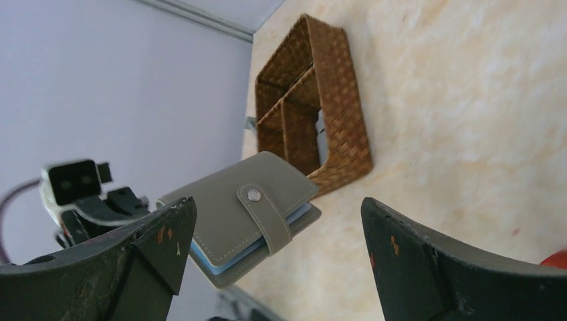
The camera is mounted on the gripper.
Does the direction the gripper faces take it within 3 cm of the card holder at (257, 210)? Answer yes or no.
no
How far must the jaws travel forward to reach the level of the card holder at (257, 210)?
2.5 cm
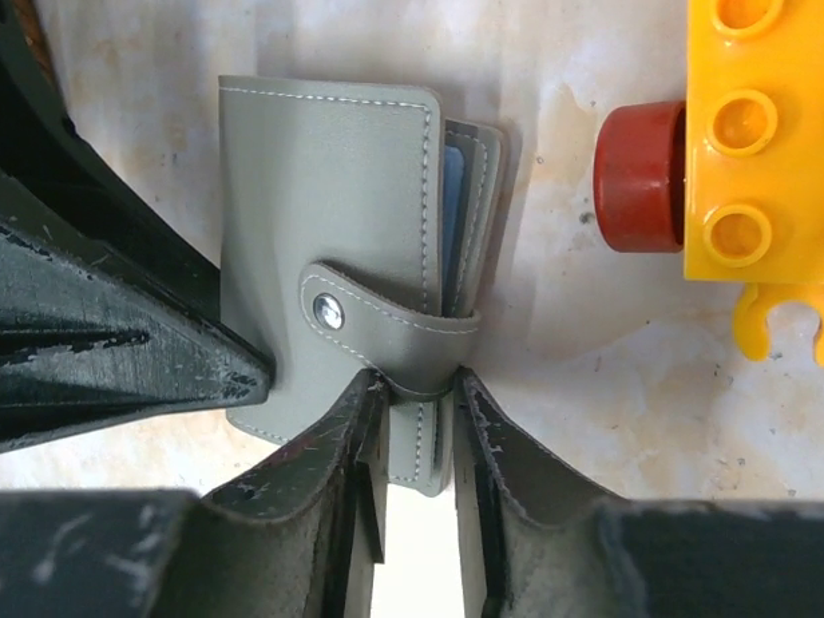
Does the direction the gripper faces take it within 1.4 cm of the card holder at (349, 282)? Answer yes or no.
no
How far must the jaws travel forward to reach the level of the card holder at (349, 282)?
0.9 cm
